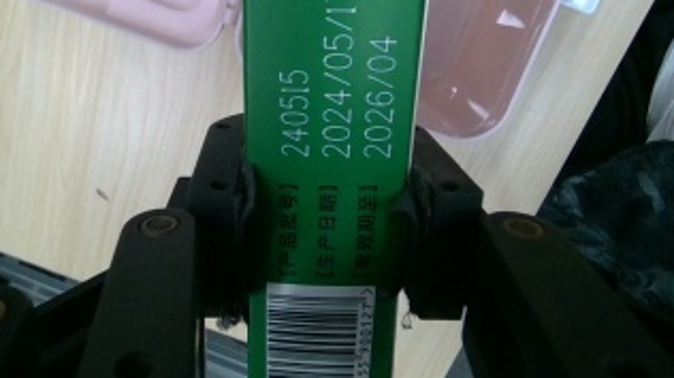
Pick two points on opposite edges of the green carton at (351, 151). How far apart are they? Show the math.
True size ≈ 3.0 cm
Edge pixels: (244, 151), (412, 151)
Size in the image = 412 - 244 = 168 px
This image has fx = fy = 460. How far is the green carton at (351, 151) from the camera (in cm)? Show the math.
Depth = focal length · true size / size in the image = 460 · 3.0 / 168 = 8.2 cm
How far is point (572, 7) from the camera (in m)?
0.346
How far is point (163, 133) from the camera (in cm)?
42.8
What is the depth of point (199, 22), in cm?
28.6
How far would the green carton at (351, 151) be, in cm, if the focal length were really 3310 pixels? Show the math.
Depth = focal length · true size / size in the image = 3310 · 3.0 / 168 = 59.1 cm
